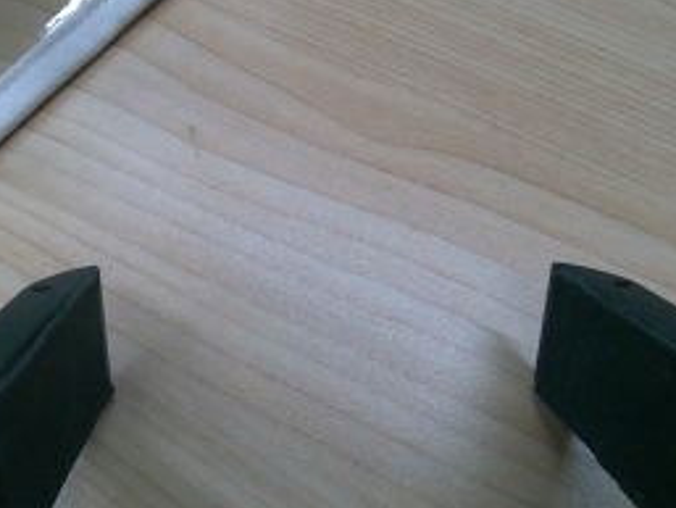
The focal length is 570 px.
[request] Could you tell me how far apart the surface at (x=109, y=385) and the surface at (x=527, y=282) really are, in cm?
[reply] 8.2 centimetres
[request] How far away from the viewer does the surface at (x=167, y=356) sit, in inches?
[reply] 4.0 inches
